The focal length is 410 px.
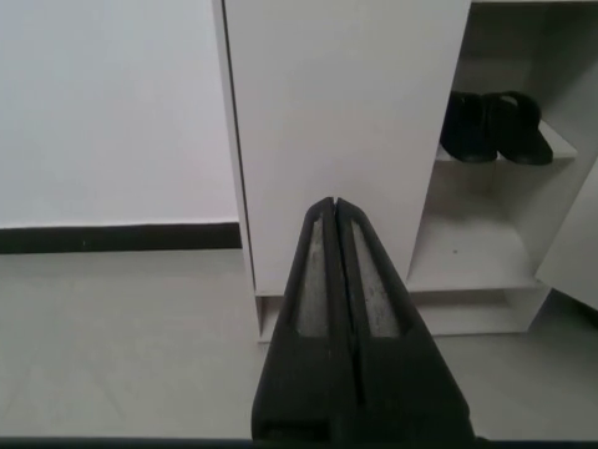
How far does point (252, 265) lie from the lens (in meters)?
0.529

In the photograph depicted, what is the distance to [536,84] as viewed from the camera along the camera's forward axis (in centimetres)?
60.8

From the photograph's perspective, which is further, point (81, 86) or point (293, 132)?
point (81, 86)

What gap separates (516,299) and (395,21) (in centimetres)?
51.4

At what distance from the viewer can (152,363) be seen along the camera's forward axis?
2.073 ft

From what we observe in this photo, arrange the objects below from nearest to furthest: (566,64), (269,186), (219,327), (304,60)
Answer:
(304,60), (269,186), (566,64), (219,327)

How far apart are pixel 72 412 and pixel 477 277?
0.623 m

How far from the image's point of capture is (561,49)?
0.548 m

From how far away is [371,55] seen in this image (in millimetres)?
376

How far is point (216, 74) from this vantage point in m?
0.614

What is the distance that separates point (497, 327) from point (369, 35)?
528mm

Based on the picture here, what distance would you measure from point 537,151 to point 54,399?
74.5 cm

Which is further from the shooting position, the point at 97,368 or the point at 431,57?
the point at 97,368

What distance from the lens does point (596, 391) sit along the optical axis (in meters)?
0.601

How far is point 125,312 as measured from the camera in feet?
2.310

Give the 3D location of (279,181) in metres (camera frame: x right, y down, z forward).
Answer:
(-0.021, -0.047, 0.451)

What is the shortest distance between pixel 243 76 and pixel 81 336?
0.534 m

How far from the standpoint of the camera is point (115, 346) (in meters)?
0.656

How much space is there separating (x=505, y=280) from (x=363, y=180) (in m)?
0.303

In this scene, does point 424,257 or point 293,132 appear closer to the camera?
point 293,132

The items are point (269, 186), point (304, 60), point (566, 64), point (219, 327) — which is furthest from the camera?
point (219, 327)

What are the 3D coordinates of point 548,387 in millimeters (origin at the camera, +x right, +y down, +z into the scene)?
(379, 247, 606)

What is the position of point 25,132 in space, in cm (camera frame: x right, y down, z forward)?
(-44.3, -14.8, 66.1)
